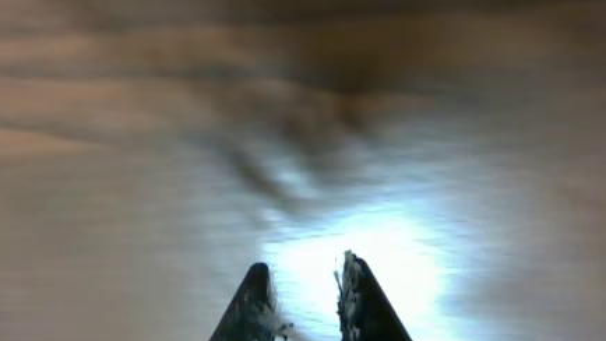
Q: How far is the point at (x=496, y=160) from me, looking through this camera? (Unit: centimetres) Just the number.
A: 12.3
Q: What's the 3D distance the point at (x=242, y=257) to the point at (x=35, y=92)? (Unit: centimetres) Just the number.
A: 8.5
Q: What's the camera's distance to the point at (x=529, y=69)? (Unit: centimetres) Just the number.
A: 11.3
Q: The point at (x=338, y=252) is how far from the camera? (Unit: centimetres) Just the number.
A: 14.2
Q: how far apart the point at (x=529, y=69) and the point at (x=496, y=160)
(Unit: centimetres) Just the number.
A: 2.5
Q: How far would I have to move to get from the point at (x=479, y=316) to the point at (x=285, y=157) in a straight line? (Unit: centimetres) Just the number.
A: 7.7
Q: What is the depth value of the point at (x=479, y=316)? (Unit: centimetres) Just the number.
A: 14.1
